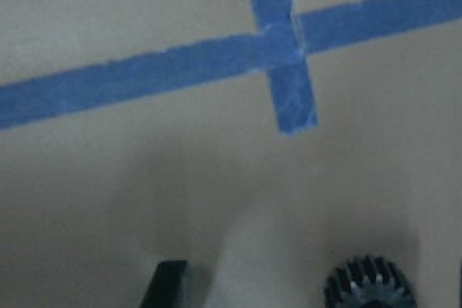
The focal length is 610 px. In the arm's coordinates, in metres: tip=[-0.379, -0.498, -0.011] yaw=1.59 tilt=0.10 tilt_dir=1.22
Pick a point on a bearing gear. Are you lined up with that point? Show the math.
Bearing gear: at (370, 302)
Going straight down, the gripper lands at: (322, 285)
Error right in the picture ≈ 0.010 m
Error up in the picture ≈ 0.000 m
Picture right, in the arm's axes = (cos(yaw), sin(yaw)) = (cos(1.59), sin(1.59)) = (-0.019, 1.000)
Picture up, in the arm's axes = (-sin(yaw), cos(yaw)) = (-1.000, -0.019)
Move = error right × picture right + error up × picture up = 0.010 × (-0.019, 1.000) + 0.000 × (-1.000, -0.019) = (0.000, 0.010) m
Goal = tip + move = (-0.379, -0.498) + (0.000, 0.010) = (-0.379, -0.488) m
Length of the move = √(0.000² + 0.010²) = 0.010 m
Lined up (within 0.02 m)? 0.010 < 0.02, so yes
